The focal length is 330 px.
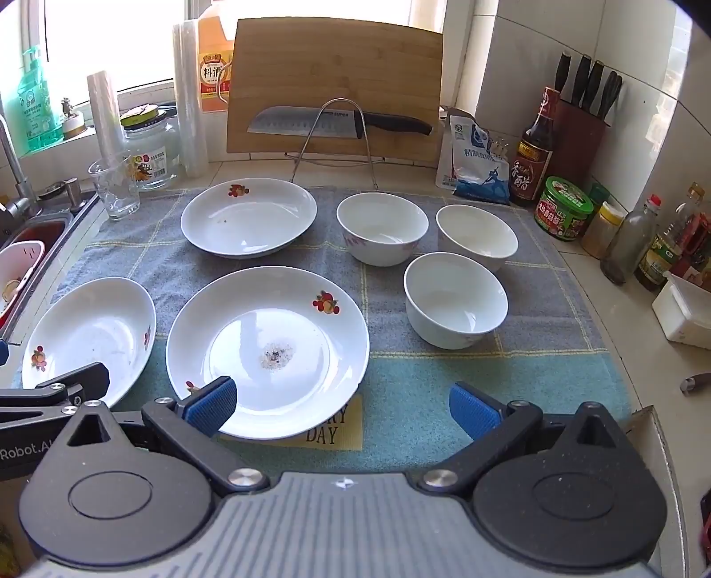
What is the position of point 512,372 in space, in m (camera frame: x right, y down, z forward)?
(0.177, 0.071, 0.311)

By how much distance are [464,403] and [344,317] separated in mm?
208

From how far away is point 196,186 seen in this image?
0.519 metres

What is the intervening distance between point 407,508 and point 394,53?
603mm

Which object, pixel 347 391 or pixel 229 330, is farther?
pixel 229 330

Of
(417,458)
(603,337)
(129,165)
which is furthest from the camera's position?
(129,165)

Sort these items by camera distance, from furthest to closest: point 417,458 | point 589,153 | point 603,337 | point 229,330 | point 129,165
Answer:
point 589,153, point 129,165, point 603,337, point 229,330, point 417,458

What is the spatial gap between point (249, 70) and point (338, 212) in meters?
0.317

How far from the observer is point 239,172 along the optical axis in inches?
21.91

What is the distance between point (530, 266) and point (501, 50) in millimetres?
423

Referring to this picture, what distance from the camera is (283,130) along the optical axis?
47.8 cm

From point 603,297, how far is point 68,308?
749 mm

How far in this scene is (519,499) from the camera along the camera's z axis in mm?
45

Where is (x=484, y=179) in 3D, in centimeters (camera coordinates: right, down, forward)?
(25.1, -22.4, 52.5)

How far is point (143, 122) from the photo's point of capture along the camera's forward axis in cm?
41.9

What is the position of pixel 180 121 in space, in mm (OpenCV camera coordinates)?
(-286, -321, 462)

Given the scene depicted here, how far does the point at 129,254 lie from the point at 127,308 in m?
0.128

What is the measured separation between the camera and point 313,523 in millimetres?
45

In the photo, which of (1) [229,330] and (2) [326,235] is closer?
(1) [229,330]

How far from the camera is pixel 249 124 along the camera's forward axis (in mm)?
470

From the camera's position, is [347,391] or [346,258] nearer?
[347,391]

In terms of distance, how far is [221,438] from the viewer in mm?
247

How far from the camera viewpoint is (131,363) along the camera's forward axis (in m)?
0.276
